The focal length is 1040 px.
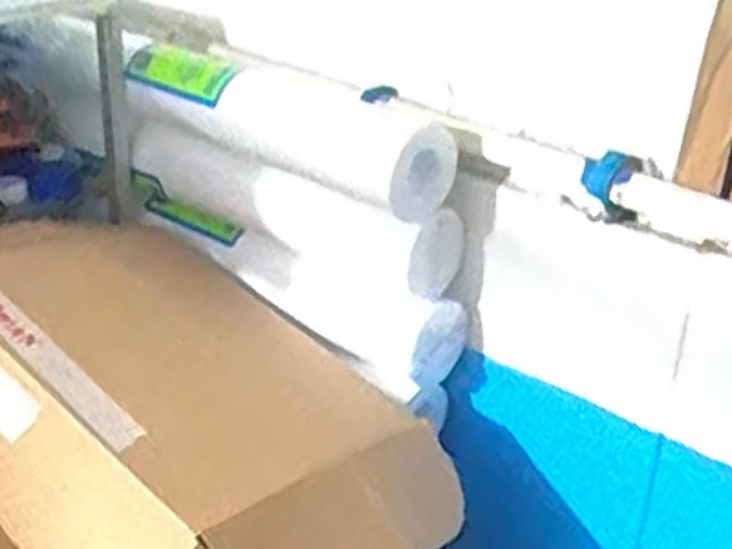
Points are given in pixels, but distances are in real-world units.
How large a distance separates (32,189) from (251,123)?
217 millimetres

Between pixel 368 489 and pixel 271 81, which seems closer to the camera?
pixel 368 489

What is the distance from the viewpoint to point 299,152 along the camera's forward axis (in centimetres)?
73.7

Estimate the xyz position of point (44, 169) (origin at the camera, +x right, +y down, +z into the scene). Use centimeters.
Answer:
(-26.5, -8.7, 84.5)

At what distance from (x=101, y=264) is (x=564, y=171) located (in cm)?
33.8

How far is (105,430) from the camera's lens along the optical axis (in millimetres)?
575

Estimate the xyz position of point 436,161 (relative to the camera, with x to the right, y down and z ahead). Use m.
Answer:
(0.044, -0.071, 0.653)

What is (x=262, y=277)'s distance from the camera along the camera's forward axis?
0.76 metres

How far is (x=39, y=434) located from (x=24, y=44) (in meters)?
0.38

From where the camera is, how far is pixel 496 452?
0.78 meters

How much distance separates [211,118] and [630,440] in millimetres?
363

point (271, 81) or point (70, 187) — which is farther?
point (70, 187)

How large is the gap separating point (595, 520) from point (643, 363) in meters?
0.14

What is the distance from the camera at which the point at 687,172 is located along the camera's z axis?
1.930 feet

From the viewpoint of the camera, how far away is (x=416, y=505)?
2.015 ft

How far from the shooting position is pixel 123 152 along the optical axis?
2.767 ft

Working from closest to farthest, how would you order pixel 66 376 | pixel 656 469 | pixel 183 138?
pixel 66 376, pixel 656 469, pixel 183 138

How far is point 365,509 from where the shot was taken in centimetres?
59.1

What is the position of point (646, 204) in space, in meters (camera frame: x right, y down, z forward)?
(0.161, -0.041, 0.604)

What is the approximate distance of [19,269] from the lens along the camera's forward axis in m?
0.73

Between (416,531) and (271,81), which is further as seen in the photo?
(271,81)

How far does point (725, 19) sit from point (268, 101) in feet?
1.04

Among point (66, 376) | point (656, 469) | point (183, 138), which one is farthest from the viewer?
point (183, 138)
